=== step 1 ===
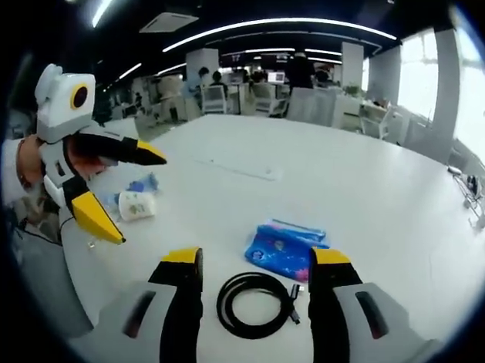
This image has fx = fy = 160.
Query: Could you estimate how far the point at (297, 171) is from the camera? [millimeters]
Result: Roughly 467mm
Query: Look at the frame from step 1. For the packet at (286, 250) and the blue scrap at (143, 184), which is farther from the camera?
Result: The blue scrap
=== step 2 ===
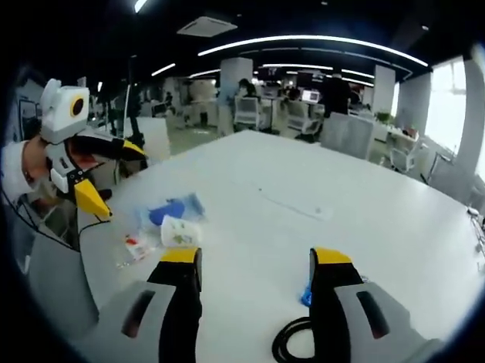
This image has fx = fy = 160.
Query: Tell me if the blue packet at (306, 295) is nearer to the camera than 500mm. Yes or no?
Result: Yes
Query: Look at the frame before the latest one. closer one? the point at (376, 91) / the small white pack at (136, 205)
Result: The small white pack at (136, 205)
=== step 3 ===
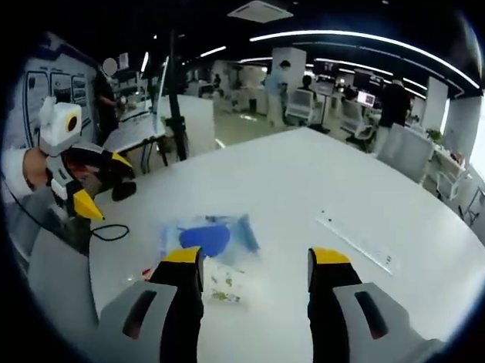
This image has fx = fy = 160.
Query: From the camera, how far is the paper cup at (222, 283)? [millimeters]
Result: Roughly 202mm
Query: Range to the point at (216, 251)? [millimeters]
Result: Roughly 296mm
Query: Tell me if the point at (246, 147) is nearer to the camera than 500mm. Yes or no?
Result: No
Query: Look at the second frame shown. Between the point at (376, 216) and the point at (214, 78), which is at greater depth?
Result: The point at (214, 78)
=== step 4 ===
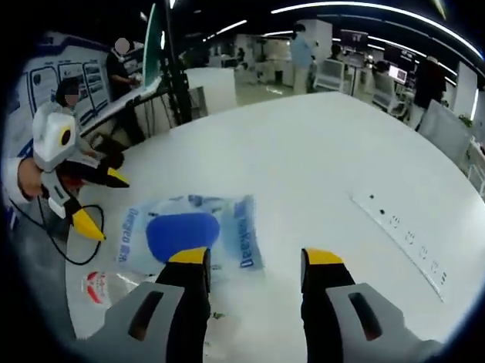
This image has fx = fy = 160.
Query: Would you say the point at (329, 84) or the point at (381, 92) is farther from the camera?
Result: The point at (329, 84)
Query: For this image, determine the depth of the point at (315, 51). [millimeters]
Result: Roughly 2069mm
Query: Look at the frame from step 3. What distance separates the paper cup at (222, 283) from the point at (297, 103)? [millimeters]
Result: Roughly 2962mm
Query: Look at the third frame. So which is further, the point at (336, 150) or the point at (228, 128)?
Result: The point at (228, 128)
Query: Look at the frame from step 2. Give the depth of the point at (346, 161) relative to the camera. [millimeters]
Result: Roughly 713mm
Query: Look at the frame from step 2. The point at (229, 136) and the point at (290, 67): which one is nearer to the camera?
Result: The point at (229, 136)
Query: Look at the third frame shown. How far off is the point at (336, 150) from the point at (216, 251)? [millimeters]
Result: Roughly 708mm
